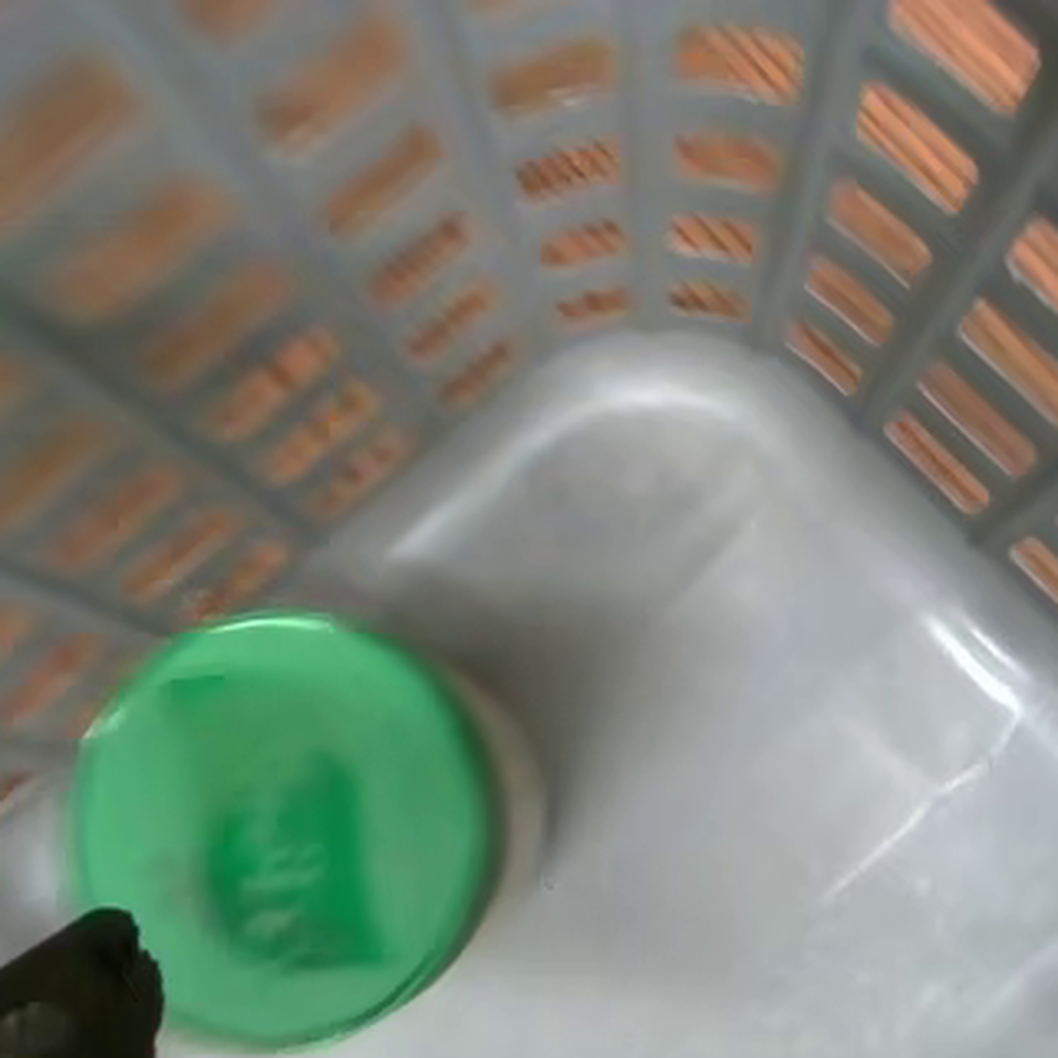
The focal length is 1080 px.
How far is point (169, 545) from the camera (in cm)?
20.2
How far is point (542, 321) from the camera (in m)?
0.225
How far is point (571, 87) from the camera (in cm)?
16.2
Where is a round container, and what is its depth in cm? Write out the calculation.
Pixel: (301, 789)
Endpoints: (120, 694), (450, 958)
Size in the image = sqrt((450 - 120)**2 + (958 - 694)**2) = 423 px
Physical size ~ 6.3 cm
Depth = focal length * physical size / size in the image = 1080 * 6.3 / 423 = 16.1 cm
